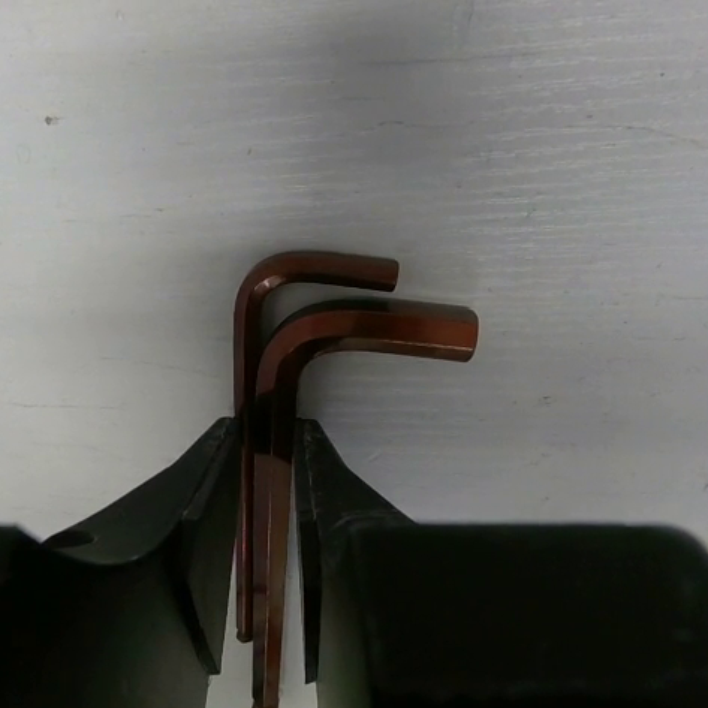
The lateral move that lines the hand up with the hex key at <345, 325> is 1.8 cm right.
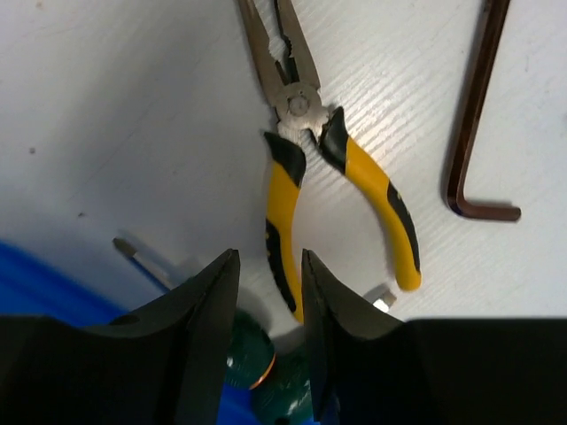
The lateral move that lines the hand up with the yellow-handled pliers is 0.9 cm right.
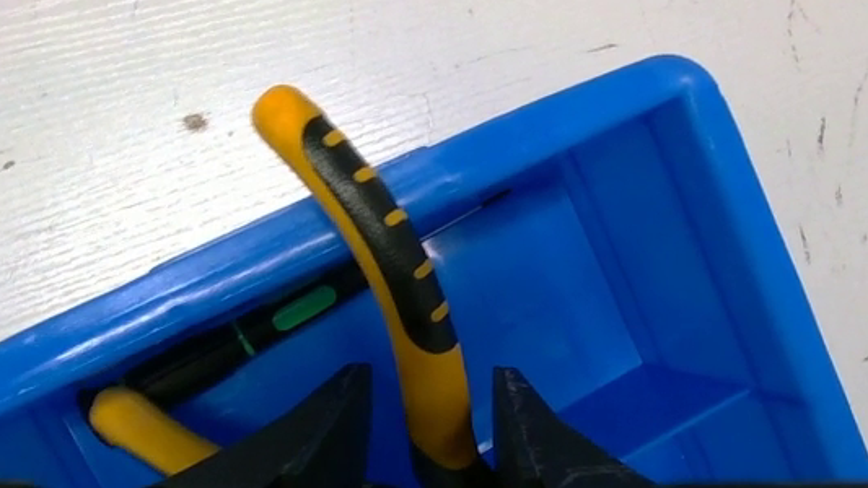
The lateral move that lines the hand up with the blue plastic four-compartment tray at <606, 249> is 5.7 cm right.
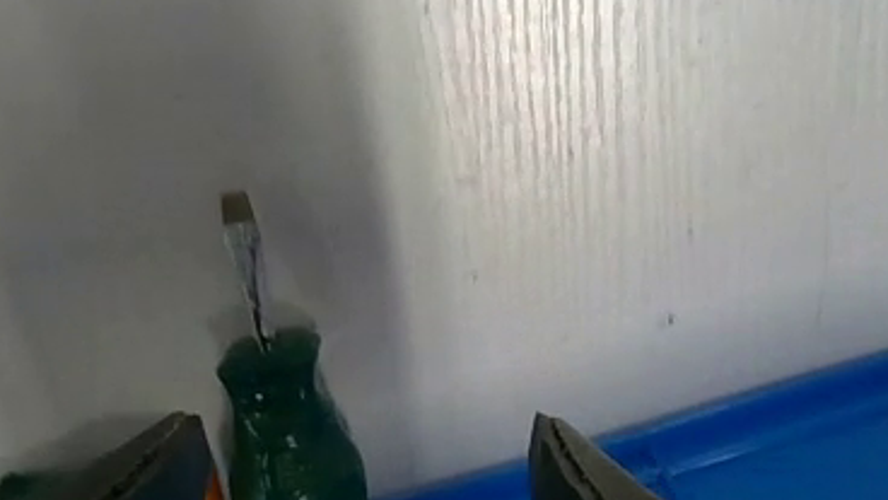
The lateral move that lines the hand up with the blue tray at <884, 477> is 11.6 cm right.
